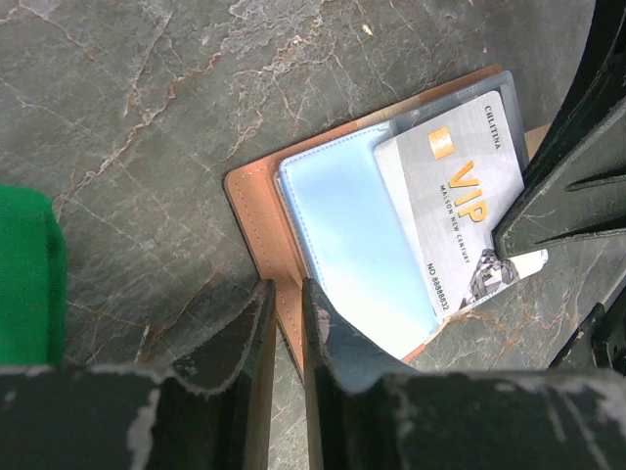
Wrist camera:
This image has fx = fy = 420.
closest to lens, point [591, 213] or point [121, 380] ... point [121, 380]
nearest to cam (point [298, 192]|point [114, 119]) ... point [114, 119]
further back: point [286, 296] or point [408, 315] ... point [408, 315]
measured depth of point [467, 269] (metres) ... 0.188
